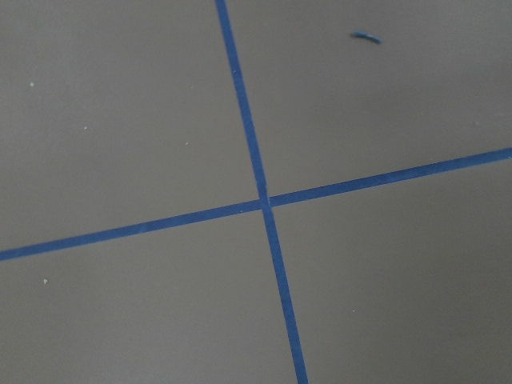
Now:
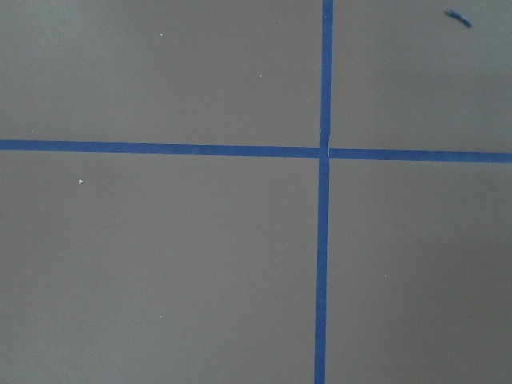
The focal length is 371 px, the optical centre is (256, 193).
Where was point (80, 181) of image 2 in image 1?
[45, 280]
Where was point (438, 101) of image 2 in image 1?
[365, 125]
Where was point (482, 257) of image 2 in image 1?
[447, 270]
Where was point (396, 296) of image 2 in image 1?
[368, 327]
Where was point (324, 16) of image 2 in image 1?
[234, 70]
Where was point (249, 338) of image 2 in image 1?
out of view
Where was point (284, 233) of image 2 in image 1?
[244, 289]
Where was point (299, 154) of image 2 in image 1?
[241, 210]
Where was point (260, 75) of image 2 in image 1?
[186, 143]
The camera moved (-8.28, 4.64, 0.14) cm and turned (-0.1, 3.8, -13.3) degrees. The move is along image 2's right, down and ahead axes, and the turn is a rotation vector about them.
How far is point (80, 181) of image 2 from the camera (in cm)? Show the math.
Same point in image 1: (45, 280)
Lens distortion: small
Without the rotation = (45, 280) rotated by (0.1, -3.8, 13.3) degrees = (-4, 227)
Disparity in x = -4 - 80 = -84 px
Pixels from centre = -4 - 256 = -260 px
Depth = (focal length · move right - pixels from centre · move ahead) / disparity = (371 · (-8.28) - (-260) · 0.14) / (-84) = (-3071.88 - (-36.4)) / (-84) = -3035.48 / (-84) = 36.1 cm
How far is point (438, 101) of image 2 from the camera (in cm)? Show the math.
Same point in image 1: (365, 125)
Lens distortion: small
Without the rotation = (365, 125) rotated by (0.1, -3.8, 13.3) degrees = (351, 149)
Disparity in x = 351 - 438 = -87 px
Pixels from centre = 351 - 256 = 95 px
Depth = (focal length · move right - pixels from centre · move ahead) / disparity = (371 · (-8.28) - 95 · 0.14) / (-87) = (-3071.88 - 13.3) / (-87) = -3085.18 / (-87) = 35.5 cm
